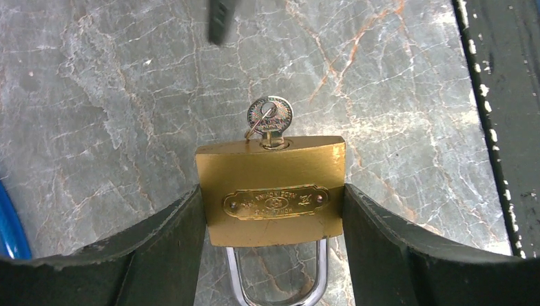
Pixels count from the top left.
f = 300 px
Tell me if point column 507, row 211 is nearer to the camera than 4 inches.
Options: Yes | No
No
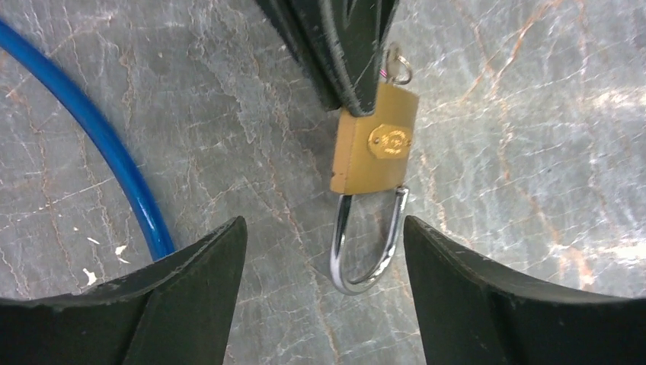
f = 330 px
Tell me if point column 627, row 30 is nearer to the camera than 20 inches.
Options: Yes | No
Yes
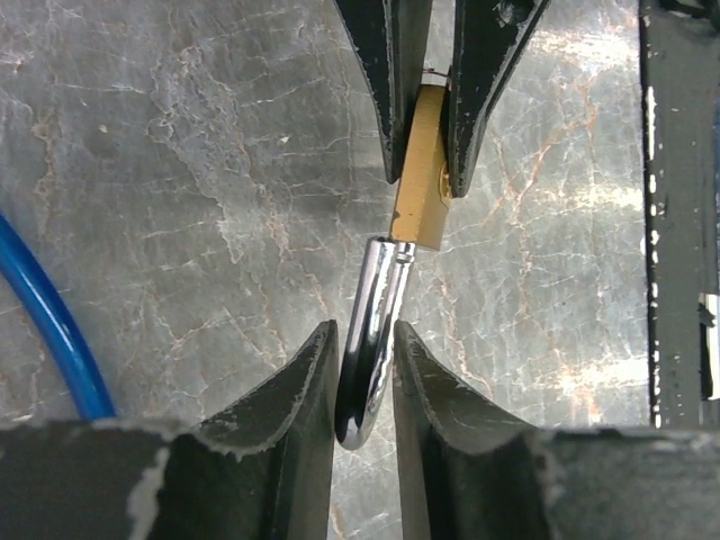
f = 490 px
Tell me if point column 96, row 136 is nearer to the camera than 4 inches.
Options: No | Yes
No
